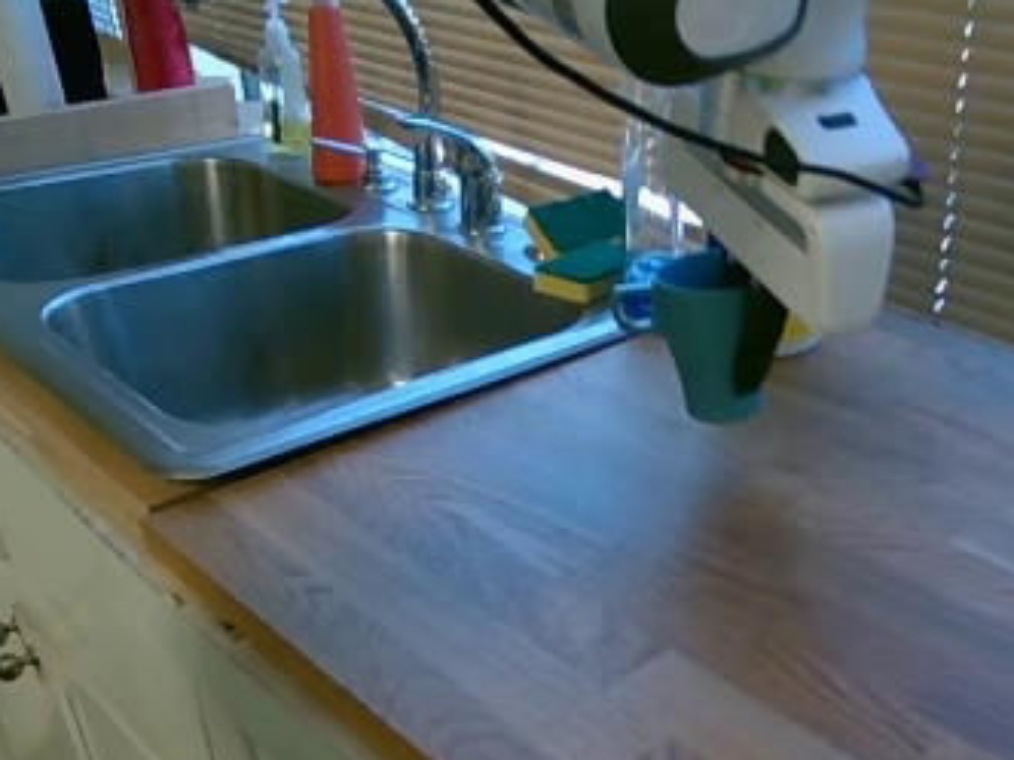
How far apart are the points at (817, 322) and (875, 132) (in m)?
0.100
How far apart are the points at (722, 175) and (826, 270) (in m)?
0.123
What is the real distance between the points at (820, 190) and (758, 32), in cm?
8.3
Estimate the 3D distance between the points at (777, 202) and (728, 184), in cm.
5.2
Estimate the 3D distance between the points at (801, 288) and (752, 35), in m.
0.146
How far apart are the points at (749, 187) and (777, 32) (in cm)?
13.4
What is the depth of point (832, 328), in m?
0.638
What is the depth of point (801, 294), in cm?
65.3
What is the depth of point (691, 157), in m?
0.731
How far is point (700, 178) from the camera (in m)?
0.726
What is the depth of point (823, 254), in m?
0.614
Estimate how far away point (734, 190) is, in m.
0.693
